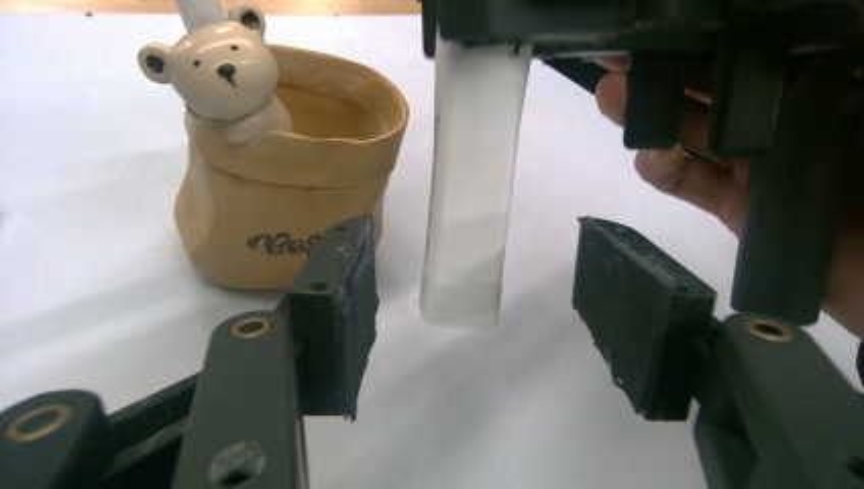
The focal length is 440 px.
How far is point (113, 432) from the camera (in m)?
0.060
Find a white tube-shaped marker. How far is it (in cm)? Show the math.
Location: (481, 72)
Edges: (432, 180), (511, 185)
Apparent size = √((511 − 432)² + (185 − 180)²) = 79 px
True size ≈ 2.0 cm
Distance = focal length × true size / apparent size = 440 × 2.0 / 79 = 11.1 cm
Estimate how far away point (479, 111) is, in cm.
10.6
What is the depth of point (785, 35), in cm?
10.1
